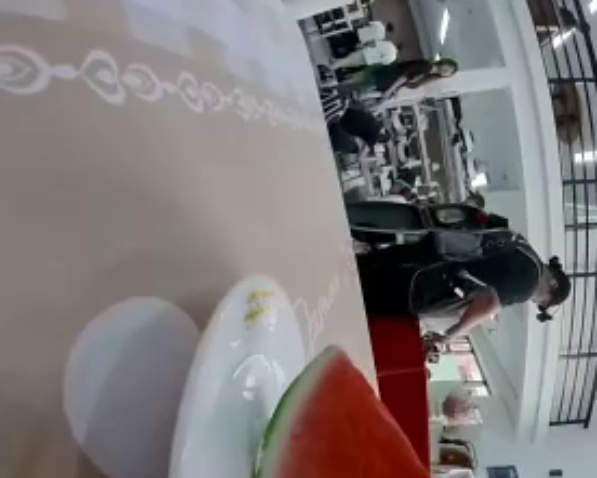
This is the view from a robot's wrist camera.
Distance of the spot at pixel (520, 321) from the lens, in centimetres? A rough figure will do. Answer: about 389 cm
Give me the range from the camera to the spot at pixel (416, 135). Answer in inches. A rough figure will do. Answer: about 165 in
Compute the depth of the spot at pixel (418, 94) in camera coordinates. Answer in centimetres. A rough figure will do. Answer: about 385 cm
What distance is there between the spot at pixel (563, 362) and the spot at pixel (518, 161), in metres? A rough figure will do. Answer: about 2.82 m
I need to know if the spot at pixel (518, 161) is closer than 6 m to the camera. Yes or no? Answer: yes
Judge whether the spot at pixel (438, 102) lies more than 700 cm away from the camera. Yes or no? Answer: no
